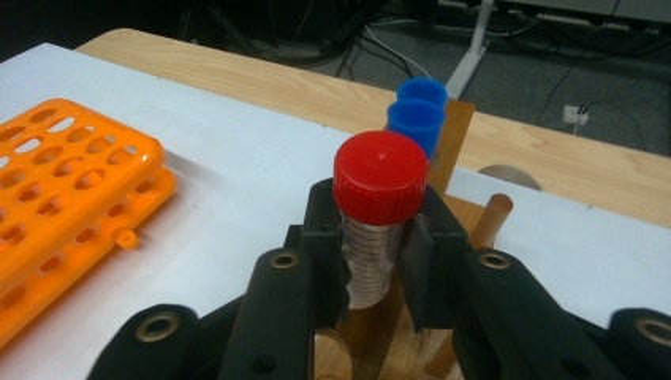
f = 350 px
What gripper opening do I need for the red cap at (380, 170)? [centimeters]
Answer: Approx. 2.0 cm
